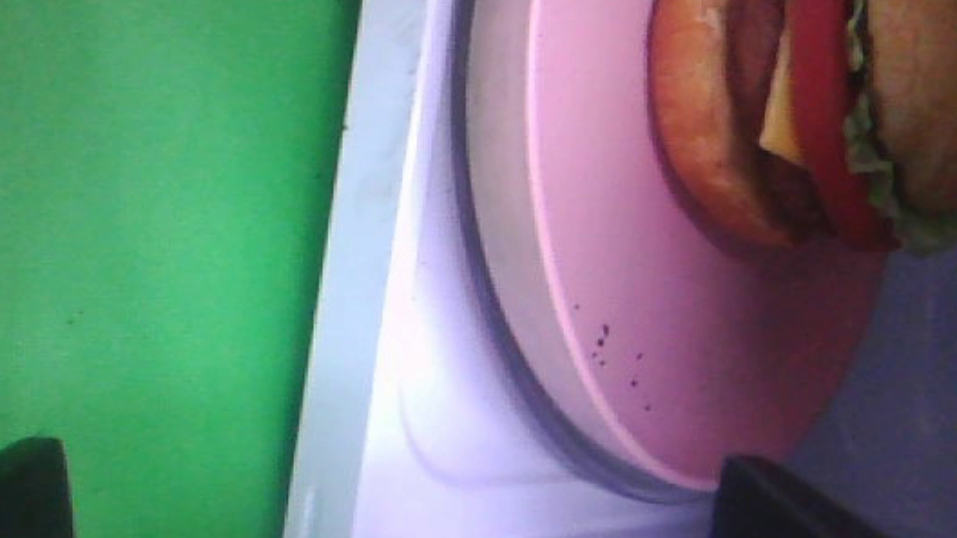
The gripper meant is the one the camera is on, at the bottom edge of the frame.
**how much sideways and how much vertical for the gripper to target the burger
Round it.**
11 centimetres right, 5 centimetres up.

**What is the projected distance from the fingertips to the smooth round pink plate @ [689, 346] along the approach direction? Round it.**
15 centimetres.

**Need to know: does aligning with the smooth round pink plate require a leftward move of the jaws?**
No.

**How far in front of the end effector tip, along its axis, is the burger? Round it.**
13 centimetres.

